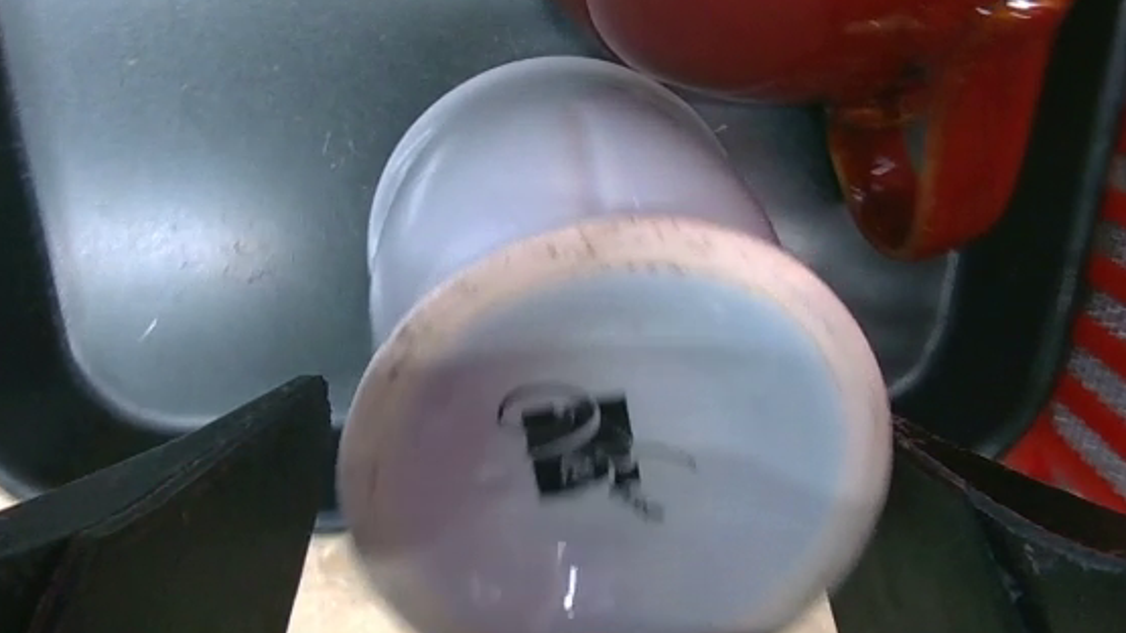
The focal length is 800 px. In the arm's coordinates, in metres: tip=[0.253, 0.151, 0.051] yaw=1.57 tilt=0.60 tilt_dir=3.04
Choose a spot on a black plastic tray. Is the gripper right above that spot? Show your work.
Black plastic tray: at (187, 11)
Going straight down, the gripper lands at: (558, 394)
Gap right in the picture ~ -0.073 m
Gap up in the picture ~ 0.069 m
Picture right, in the arm's axes = (cos(yaw), sin(yaw)) = (cos(1.57), sin(1.57)) = (0.001, 1.000)
Picture up, in the arm's axes = (-sin(yaw), cos(yaw)) = (-1.000, 0.001)
Move = gap right * picture right + gap up * picture up = -0.073 * (0.001, 1.000) + 0.069 * (-1.000, 0.001) = (-0.069, -0.073) m
New position = tip + move = (0.253, 0.151) + (-0.069, -0.073) = (0.184, 0.078) m
Length of the move = sqrt((-0.069)**2 + (-0.073)**2) = 0.100 m
Lined up (within 0.02 m)? 0.100 >= 0.02, so no
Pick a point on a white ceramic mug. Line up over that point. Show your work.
White ceramic mug: at (615, 457)
Going straight down, the gripper lands at: (558, 394)
Gap right in the picture ~ 0.004 m
Gap up in the picture ~ 0.014 m (measured in the arm's xy plane; from this camera angle, the point appears below the landing spot)
Picture right, in the arm's axes = (cos(yaw), sin(yaw)) = (cos(1.57), sin(1.57)) = (0.001, 1.000)
Picture up, in the arm's axes = (-sin(yaw), cos(yaw)) = (-1.000, 0.001)
Move = gap right * picture right + gap up * picture up = 0.004 * (0.001, 1.000) + 0.014 * (-1.000, 0.001) = (-0.014, 0.004) m
New position = tip + move = (0.253, 0.151) + (-0.014, 0.004) = (0.239, 0.155) m
Length of the move = sqrt((-0.014)**2 + 0.004**2) = 0.015 m
Lined up before the move (within 0.02 m)? 0.015 < 0.02, so yes
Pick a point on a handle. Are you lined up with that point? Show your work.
Handle: at (922, 199)
Going straight down, the gripper lands at: (558, 394)
Gap right in the picture ~ 0.063 m
Gap up in the picture ~ 0.037 m
Picture right, in the arm's axes = (cos(yaw), sin(yaw)) = (cos(1.57), sin(1.57)) = (0.001, 1.000)
Picture up, in the arm's axes = (-sin(yaw), cos(yaw)) = (-1.000, 0.001)
Move = gap right * picture right + gap up * picture up = 0.063 * (0.001, 1.000) + 0.037 * (-1.000, 0.001) = (-0.037, 0.063) m
New position = tip + move = (0.253, 0.151) + (-0.037, 0.063) = (0.216, 0.214) m
Length of the move = sqrt((-0.037)**2 + 0.063**2) = 0.073 m
Lined up (within 0.02 m)? 0.073 >= 0.02, so no
